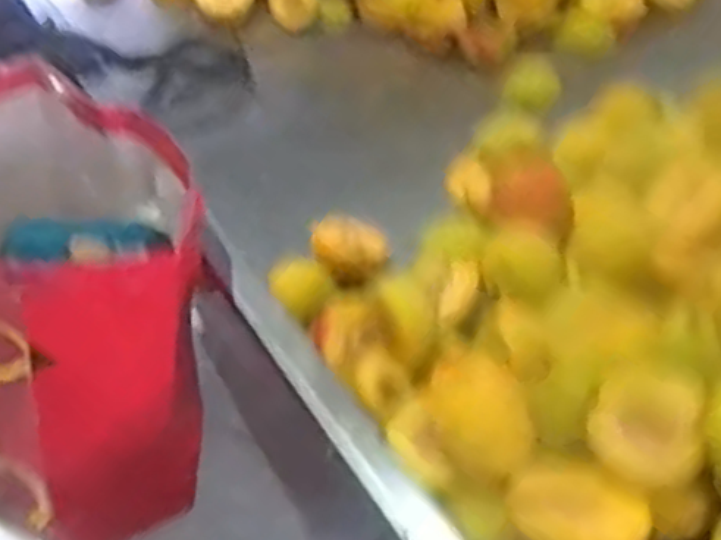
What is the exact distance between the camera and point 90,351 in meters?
0.593

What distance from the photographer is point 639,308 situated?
61.0 cm

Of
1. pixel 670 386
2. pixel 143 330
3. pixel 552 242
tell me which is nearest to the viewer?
pixel 670 386

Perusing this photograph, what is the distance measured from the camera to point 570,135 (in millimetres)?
861

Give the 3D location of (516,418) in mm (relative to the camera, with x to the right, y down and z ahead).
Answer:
(90, 87, 573)

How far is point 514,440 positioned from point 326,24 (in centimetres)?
59.7

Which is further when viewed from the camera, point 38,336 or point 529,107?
point 529,107

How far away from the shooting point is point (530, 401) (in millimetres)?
571

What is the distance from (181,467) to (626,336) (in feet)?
1.169

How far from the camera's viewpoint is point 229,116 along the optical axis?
3.030 ft

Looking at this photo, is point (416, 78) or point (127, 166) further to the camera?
point (416, 78)

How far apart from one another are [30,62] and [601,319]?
1.599 ft

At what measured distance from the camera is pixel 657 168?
2.250 feet

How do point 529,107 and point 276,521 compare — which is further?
point 529,107

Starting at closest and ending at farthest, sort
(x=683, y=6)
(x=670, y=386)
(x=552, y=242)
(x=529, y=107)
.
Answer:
(x=670, y=386)
(x=552, y=242)
(x=529, y=107)
(x=683, y=6)

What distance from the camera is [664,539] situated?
1.789 feet

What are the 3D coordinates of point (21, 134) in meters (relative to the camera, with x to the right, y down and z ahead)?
(-0.276, -0.111, 0.762)

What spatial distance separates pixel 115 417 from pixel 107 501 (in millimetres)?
136

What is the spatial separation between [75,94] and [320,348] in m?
0.294

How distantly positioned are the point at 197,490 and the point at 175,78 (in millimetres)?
413

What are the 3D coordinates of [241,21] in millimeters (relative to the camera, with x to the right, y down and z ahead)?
(-130, -272, 1043)

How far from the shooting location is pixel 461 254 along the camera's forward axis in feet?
2.331

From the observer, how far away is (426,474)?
579 millimetres
